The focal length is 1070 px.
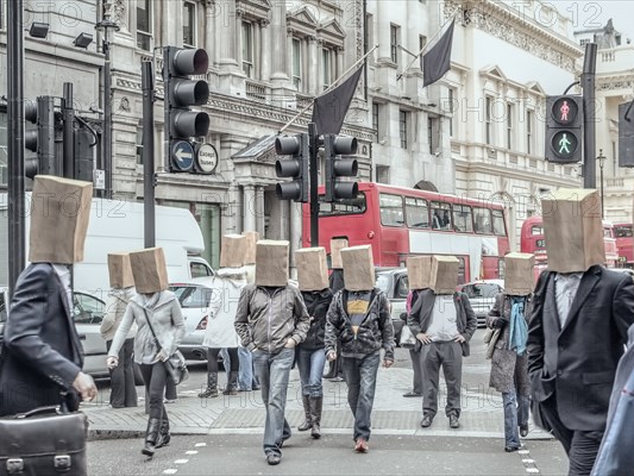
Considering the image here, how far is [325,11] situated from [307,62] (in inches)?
95.9

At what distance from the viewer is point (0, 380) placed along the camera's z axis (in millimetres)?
5298

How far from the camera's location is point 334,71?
39156 mm

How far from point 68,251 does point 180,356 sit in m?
4.35

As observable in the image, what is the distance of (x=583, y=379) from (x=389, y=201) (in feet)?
70.6

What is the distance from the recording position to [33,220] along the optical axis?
5.61 meters

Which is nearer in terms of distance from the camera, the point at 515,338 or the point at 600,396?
the point at 600,396

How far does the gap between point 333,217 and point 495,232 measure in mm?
7930

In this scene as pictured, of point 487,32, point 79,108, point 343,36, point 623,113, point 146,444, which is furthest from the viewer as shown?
point 487,32

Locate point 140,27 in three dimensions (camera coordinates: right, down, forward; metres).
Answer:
(-4.97, -5.93, 30.32)

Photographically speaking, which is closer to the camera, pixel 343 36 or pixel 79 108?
pixel 79 108

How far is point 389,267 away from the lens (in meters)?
25.5

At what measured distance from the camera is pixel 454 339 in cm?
1129

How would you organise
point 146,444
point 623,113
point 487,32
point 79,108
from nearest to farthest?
1. point 146,444
2. point 623,113
3. point 79,108
4. point 487,32

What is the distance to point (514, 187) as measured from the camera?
54807 millimetres

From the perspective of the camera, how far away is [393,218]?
1070 inches

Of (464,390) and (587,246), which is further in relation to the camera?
(464,390)

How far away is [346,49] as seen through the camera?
1565 inches

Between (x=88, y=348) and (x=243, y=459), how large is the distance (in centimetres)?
550

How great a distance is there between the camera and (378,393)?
1363 cm

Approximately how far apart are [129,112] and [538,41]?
34.6 m

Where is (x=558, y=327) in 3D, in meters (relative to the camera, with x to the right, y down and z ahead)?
(1.33, 0.50, 5.93)

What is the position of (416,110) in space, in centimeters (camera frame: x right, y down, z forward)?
(419, -536, 4500)
